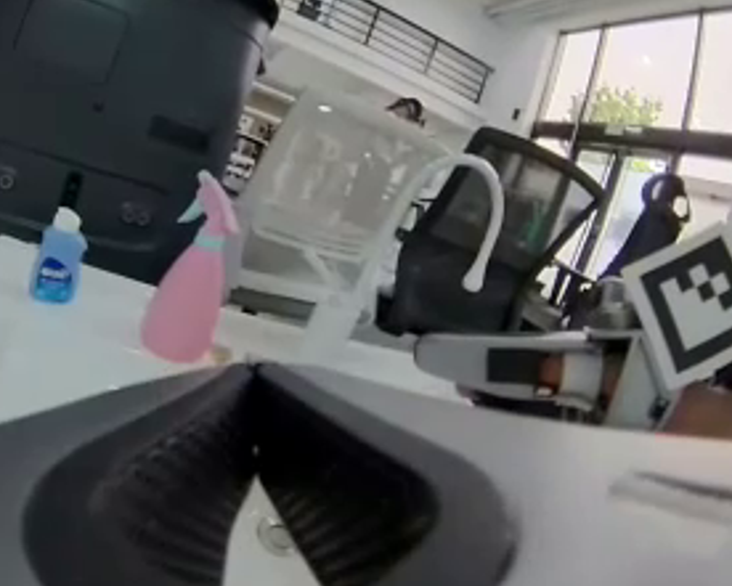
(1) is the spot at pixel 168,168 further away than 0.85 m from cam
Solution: No
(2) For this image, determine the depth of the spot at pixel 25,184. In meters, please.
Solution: 0.446 m
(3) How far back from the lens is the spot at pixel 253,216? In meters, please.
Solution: 0.856 m
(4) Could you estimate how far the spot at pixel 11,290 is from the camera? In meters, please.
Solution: 0.339 m
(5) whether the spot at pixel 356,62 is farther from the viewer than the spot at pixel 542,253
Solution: Yes
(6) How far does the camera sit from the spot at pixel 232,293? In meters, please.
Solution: 0.845 m
